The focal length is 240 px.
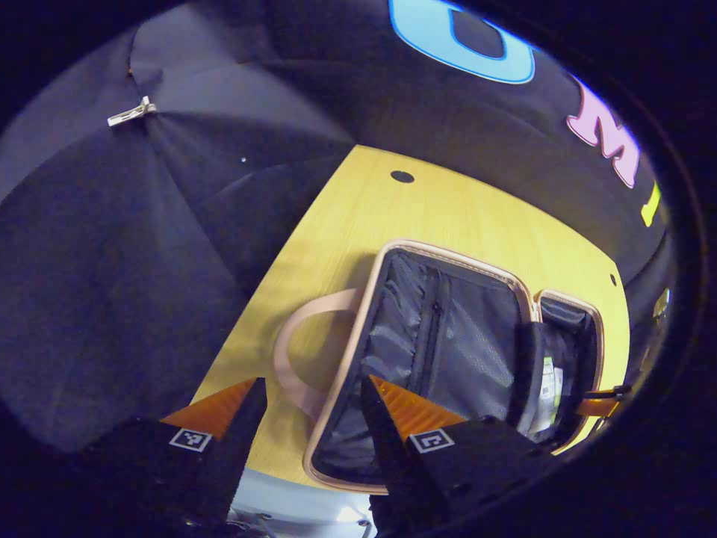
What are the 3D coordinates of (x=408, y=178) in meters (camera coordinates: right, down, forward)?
(0.132, -0.249, 0.544)

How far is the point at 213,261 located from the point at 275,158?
32.9 centimetres

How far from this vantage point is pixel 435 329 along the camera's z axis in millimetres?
258

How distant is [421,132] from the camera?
48.1cm

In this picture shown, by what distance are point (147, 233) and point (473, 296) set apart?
58.8 centimetres

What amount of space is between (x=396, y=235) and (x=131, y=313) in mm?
582

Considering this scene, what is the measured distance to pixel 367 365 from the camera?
221mm

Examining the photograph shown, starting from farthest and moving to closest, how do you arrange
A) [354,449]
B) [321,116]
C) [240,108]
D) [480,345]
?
[321,116] → [240,108] → [480,345] → [354,449]

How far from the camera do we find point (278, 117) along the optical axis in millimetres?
437

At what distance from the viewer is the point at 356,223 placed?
42.1cm

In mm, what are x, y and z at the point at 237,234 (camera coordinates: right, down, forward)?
(-296, -101, 532)

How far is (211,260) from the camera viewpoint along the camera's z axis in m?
0.491

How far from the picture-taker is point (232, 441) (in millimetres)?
64

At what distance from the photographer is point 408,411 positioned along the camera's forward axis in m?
0.098

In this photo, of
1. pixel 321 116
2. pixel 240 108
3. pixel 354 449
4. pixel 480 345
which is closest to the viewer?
pixel 354 449

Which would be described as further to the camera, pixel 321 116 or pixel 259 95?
pixel 321 116

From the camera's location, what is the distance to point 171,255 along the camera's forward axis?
0.395m

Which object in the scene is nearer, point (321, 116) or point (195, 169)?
point (195, 169)

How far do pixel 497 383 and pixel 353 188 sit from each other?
47.7 centimetres

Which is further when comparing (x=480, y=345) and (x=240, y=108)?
(x=240, y=108)

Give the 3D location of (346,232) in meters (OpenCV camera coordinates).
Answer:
(-0.020, -0.070, 0.403)

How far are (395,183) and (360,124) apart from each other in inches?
8.50

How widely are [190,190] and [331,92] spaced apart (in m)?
0.427
